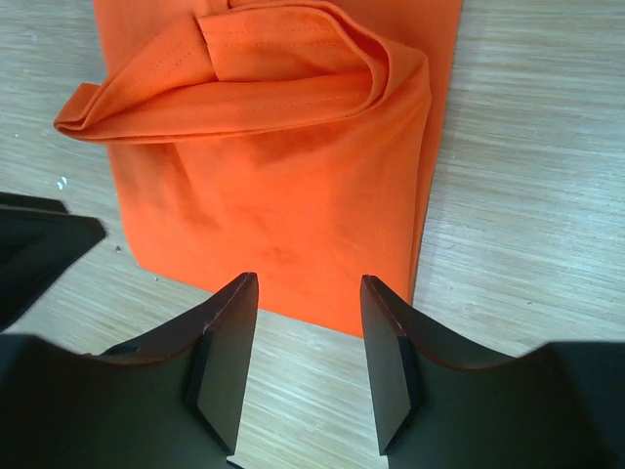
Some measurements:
Q: Where along the depth axis is pixel [259, 241], counting from the camera? (Unit: inches) Reply in plain English.
A: The depth is 9.3 inches.
Q: How far is pixel [39, 282] from where the picture was taken? (Unit: inches) Reply in plain English.
A: The camera is 7.6 inches from pixel [39, 282].
Q: Pixel [238, 302] vs pixel [582, 222], which is nearer the lens? Reply in plain English.
A: Pixel [238, 302].
Q: How far away does pixel [116, 251] sit from the point where this was shot? (Unit: inches) Reply in plain English.
A: Approximately 13.3 inches.
Q: how far between pixel [39, 282] and pixel [582, 222]
(Unit: inches) Reply in plain English.
A: Close to 10.6 inches.
Q: Can you tell if pixel [403, 201] is more than 5.5 inches away from the camera? Answer yes or no.
A: Yes
